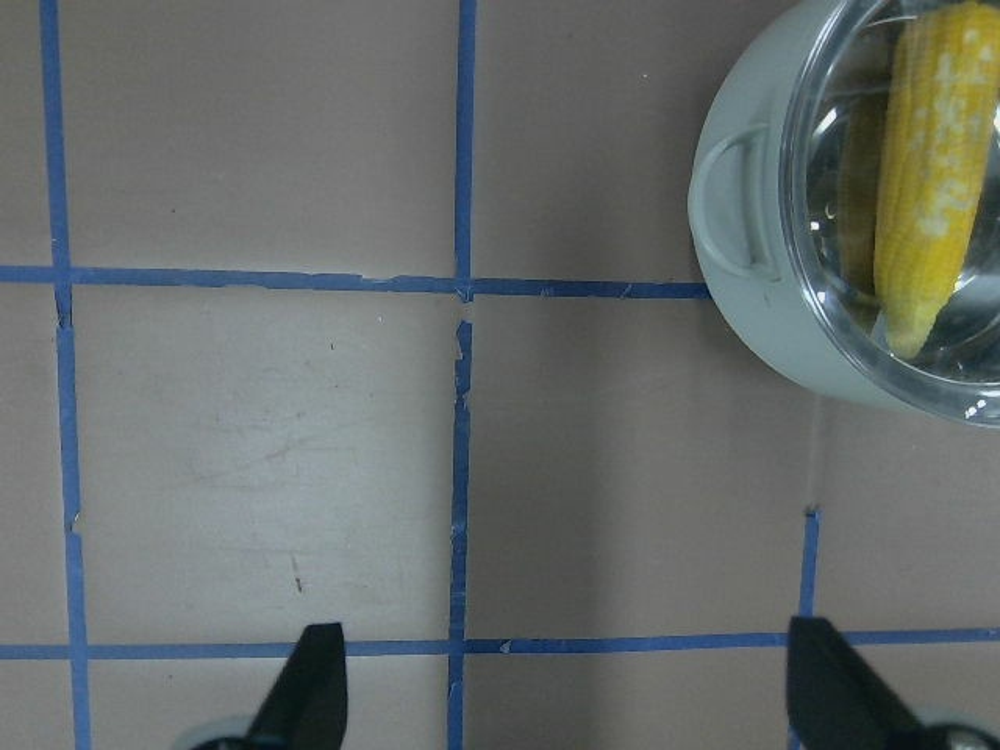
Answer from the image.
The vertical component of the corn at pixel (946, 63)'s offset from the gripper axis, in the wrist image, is 192 millimetres up.
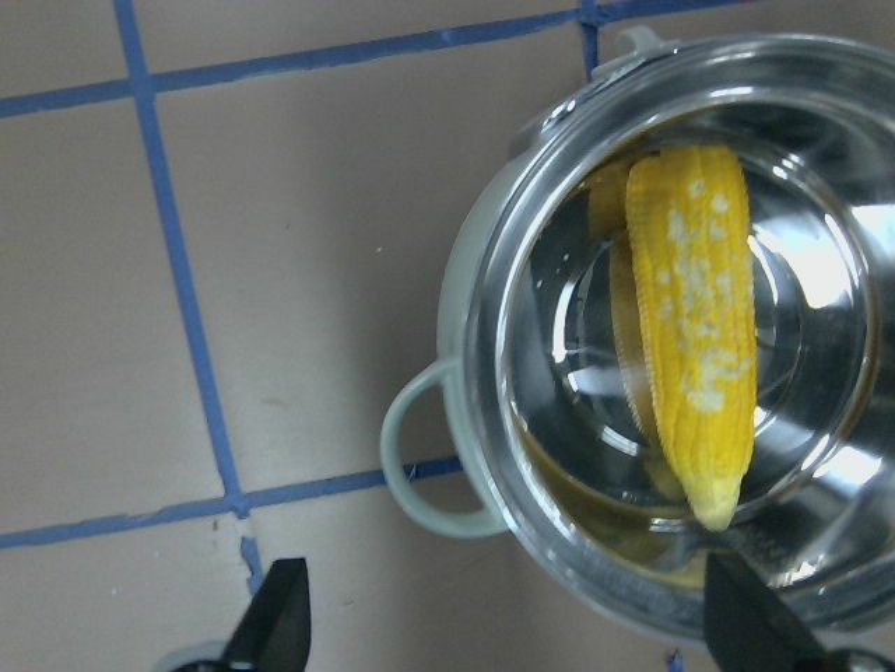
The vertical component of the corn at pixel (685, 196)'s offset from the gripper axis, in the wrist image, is 103 millimetres up.
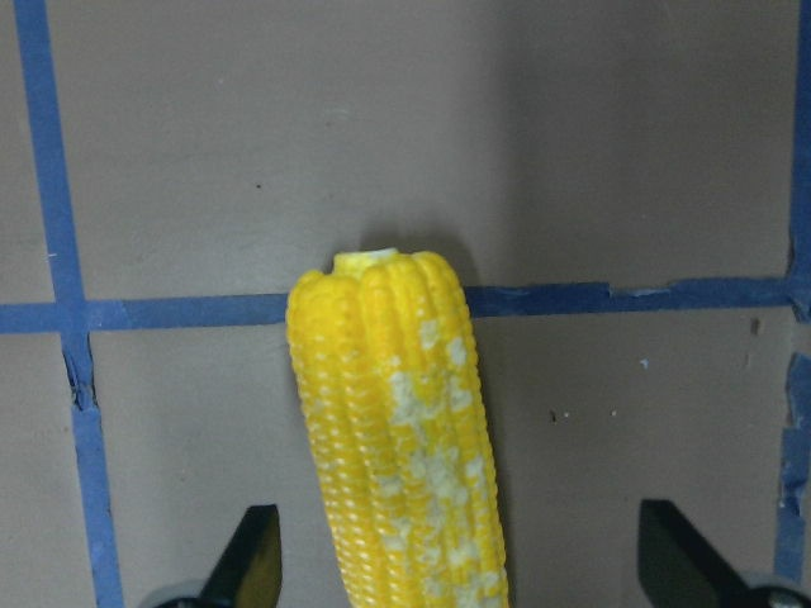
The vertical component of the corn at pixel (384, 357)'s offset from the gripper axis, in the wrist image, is 46 millimetres up.
